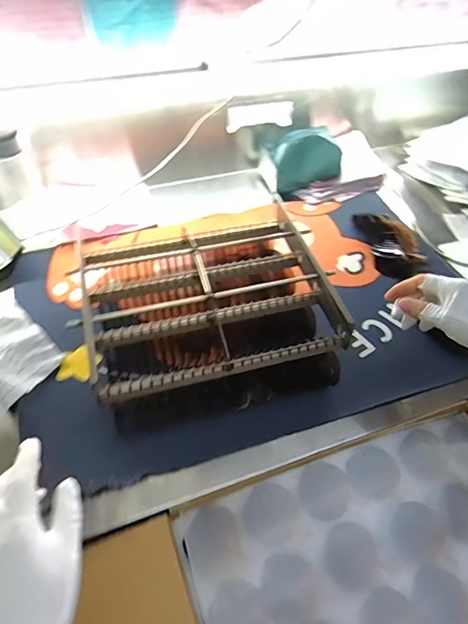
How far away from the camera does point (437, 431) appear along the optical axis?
1.868 feet

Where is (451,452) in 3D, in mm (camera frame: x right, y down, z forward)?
(271, 174, 553)

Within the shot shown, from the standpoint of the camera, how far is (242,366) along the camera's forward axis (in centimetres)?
52.5

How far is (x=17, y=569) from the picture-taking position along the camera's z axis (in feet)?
1.02

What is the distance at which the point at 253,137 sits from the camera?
2.903 ft

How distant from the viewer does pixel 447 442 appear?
560 millimetres

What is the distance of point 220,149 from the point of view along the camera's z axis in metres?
1.06

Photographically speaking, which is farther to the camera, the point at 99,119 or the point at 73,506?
the point at 99,119

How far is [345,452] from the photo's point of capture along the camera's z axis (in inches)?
21.42

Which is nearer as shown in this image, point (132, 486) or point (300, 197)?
point (132, 486)

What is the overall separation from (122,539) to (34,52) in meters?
0.66

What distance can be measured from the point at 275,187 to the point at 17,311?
509mm

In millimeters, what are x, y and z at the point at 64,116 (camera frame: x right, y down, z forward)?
(-313, -360, 820)

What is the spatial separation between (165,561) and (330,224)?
23.43 inches

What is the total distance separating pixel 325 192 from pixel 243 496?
0.59m

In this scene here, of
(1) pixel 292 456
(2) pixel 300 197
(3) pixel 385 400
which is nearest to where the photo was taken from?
(1) pixel 292 456

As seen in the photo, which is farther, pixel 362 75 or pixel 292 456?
pixel 362 75

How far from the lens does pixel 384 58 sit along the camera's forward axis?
3.056 ft

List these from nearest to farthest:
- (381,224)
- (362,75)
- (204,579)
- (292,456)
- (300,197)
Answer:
(204,579) → (292,456) → (381,224) → (300,197) → (362,75)

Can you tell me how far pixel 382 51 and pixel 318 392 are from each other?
2.374 feet

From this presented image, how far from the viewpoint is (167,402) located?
1.695ft

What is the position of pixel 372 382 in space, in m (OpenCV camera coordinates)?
(0.192, 0.098, 0.615)

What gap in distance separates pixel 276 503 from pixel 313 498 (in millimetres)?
44
